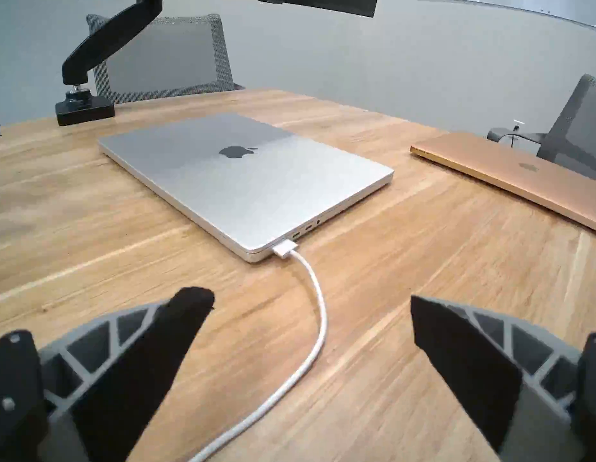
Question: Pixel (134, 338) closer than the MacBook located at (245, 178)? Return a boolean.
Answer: True

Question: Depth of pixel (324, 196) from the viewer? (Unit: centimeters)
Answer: 29.0 centimeters.

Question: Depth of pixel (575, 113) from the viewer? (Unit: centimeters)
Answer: 88.2 centimeters.

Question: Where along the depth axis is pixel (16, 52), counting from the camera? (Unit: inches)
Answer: 44.9 inches.

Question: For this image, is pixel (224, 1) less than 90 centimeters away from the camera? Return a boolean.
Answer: False

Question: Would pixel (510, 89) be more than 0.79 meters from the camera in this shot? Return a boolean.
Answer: True

